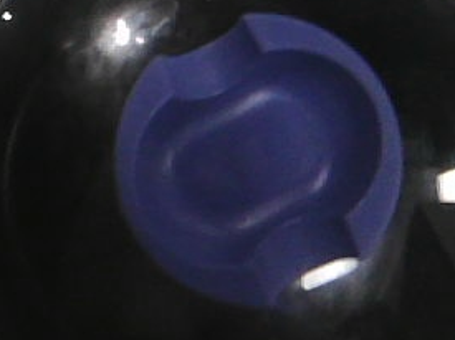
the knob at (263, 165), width It's about 0.061 meters across.
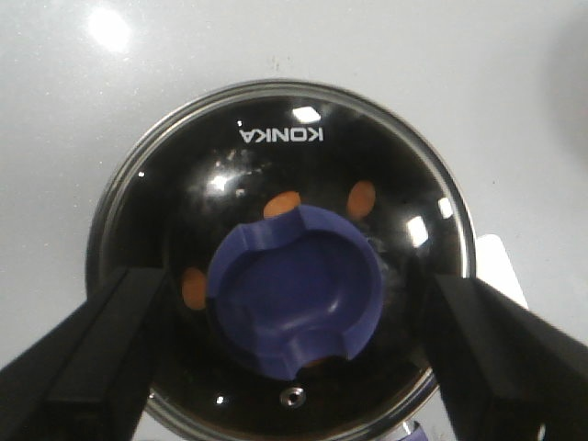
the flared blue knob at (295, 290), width It's about 0.061 meters across.
